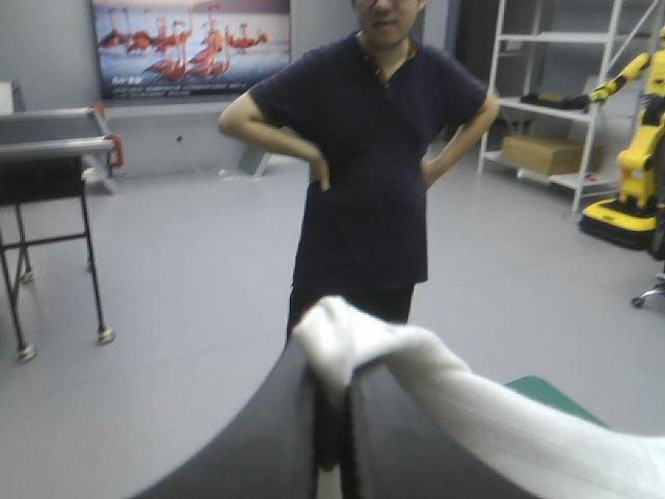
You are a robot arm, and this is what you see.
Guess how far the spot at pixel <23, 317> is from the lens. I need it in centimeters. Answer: 278 cm
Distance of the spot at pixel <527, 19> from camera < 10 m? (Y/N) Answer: Y
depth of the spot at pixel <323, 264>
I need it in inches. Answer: 57 in
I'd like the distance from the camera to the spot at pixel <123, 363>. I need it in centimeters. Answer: 241 cm
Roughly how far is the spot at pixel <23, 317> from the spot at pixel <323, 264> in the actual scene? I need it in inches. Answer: 84 in
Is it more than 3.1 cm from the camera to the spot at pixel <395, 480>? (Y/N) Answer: Y
